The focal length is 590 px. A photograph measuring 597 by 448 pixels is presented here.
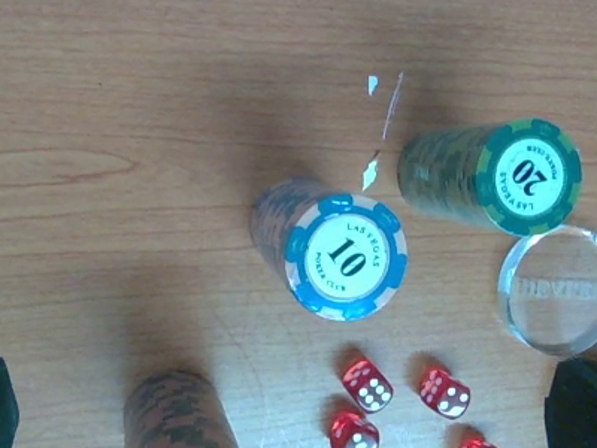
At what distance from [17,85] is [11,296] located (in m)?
0.081

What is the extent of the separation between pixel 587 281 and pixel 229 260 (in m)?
0.169

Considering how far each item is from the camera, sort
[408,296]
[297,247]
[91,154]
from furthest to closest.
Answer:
[408,296] → [91,154] → [297,247]

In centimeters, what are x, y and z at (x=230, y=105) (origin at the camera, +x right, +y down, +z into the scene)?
(-2.8, -4.8, 23.4)

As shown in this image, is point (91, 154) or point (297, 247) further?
point (91, 154)

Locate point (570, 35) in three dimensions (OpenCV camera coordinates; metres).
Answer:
(0.126, -0.088, 0.269)

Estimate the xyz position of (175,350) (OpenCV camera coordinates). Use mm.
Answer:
(-51, 51, 242)

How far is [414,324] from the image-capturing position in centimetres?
26.8

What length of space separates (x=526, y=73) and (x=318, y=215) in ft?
0.481

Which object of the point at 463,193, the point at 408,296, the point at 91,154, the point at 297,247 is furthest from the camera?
the point at 408,296

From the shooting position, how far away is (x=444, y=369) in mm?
275

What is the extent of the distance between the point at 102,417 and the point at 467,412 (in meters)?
0.164

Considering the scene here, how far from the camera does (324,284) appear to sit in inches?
7.17

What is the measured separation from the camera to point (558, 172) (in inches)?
7.78

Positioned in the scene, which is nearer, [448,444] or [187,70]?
[187,70]

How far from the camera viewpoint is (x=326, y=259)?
18.1cm

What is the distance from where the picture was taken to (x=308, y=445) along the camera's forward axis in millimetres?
263

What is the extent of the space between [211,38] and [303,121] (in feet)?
0.166

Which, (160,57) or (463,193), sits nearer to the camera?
(463,193)

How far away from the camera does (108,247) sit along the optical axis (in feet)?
0.752

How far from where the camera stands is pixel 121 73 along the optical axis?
0.727ft

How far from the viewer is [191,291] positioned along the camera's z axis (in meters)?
0.240

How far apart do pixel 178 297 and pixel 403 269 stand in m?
0.098
